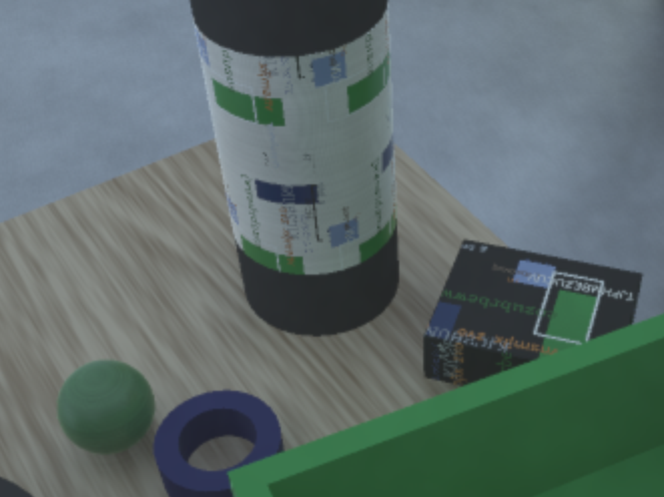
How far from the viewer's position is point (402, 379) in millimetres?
481

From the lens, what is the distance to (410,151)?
604 mm

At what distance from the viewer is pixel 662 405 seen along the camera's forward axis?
42.0 cm

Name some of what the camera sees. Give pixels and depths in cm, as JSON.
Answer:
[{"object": "box", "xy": [520, 309], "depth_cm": 46.9}]

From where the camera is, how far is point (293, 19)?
394 millimetres

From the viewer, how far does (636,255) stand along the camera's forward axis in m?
0.53

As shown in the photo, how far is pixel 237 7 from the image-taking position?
1.295ft

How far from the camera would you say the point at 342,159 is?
440mm
